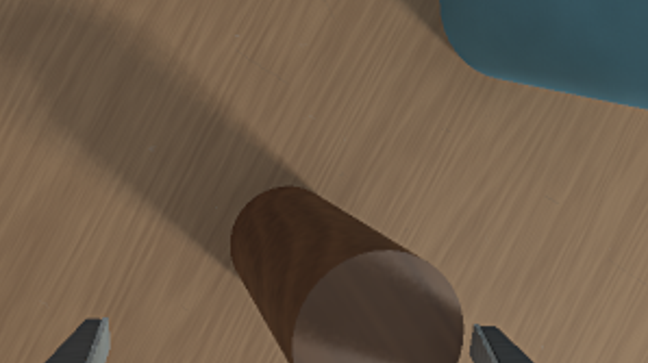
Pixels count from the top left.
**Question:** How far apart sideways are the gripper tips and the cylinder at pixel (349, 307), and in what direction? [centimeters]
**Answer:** It's 1.1 centimeters right.

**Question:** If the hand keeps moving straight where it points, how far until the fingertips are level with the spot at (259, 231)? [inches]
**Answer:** I'd say 1.4 inches.

